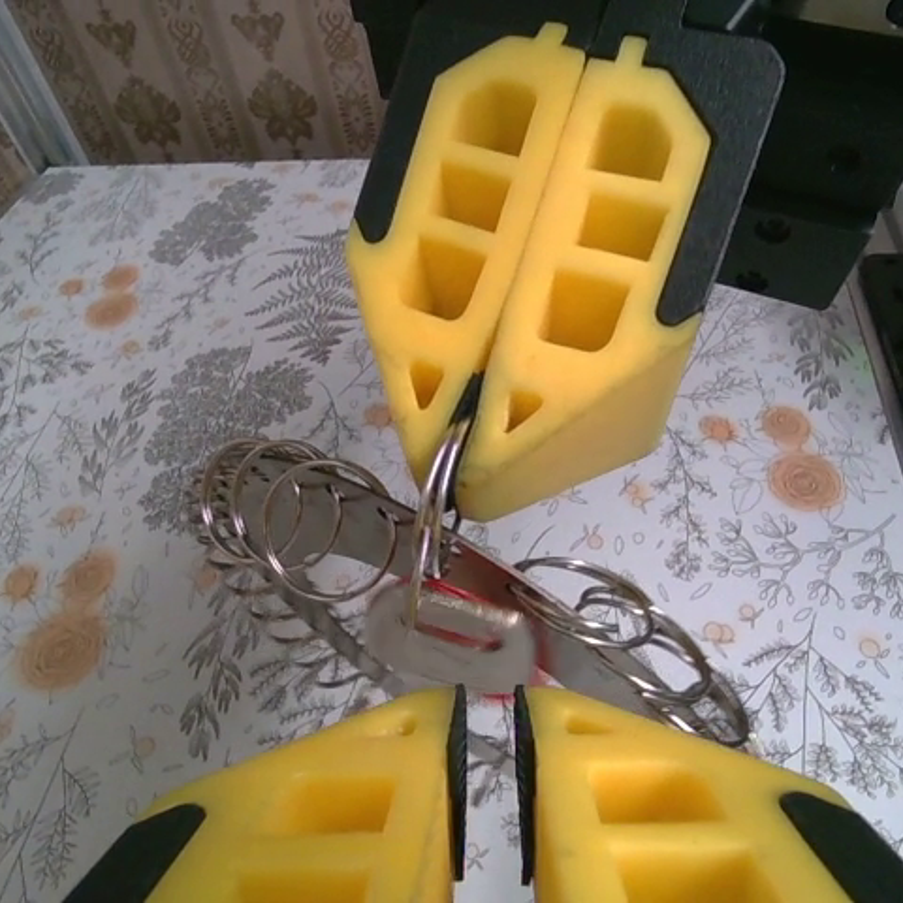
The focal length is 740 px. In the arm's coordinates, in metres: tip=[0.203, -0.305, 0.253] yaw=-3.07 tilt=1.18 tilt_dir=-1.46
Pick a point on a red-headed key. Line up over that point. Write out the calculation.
Red-headed key: pixel (475, 617)
Spot straight below the gripper: below the picture
Error right in the picture ≈ -0.003 m
Error up in the picture ≈ 0.019 m
Picture right, in the arm's axes = (cos(yaw), sin(yaw)) = (cos(-3.07), sin(-3.07)) = (-0.997, -0.072)
Picture up, in the arm's axes = (-sin(yaw), cos(yaw)) = (0.072, -0.997)
Move = error right × picture right + error up × picture up = -0.003 × (-0.997, -0.072) + 0.019 × (0.072, -0.997) = (0.004, -0.019) m
Goal = tip + move = (0.203, -0.305) + (0.004, -0.019) = (0.207, -0.324) m
Length of the move = √(0.004² + (-0.019)²) = 0.019 m
Lined up to begin with (within 0.02 m)? 0.019 < 0.02, so yes
